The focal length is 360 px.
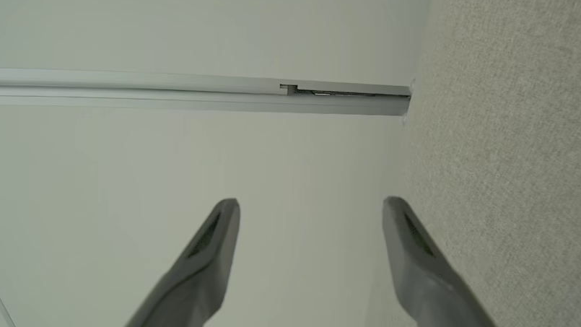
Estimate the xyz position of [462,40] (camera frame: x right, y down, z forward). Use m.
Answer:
(0.130, -0.094, 0.267)

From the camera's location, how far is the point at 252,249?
90.0cm

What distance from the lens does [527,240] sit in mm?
177

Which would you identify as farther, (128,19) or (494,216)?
(128,19)

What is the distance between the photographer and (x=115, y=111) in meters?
0.733

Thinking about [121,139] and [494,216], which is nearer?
[494,216]

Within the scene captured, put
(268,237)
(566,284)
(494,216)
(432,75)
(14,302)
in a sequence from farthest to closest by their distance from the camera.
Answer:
(14,302)
(268,237)
(432,75)
(494,216)
(566,284)

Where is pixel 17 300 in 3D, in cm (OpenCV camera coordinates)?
(-74.1, 37.2, 96.3)

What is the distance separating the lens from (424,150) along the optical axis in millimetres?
327

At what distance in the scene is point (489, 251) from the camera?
0.684 ft

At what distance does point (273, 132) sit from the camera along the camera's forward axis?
0.757 meters

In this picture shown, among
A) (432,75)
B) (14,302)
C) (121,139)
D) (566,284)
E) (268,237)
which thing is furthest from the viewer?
(14,302)

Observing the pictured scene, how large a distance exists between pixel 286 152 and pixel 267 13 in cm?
27.9

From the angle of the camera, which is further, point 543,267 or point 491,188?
point 491,188

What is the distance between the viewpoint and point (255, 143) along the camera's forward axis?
768mm

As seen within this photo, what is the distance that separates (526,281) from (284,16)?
59.2cm

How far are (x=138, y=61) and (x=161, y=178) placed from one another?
9.98 inches

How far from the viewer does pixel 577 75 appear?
0.504ft

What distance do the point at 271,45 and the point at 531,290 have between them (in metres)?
0.599

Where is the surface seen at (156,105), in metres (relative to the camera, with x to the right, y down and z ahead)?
(-0.268, -0.116, 0.727)

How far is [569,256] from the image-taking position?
0.151m

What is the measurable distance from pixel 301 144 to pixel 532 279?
614 millimetres

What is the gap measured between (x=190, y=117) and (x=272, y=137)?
17.2cm
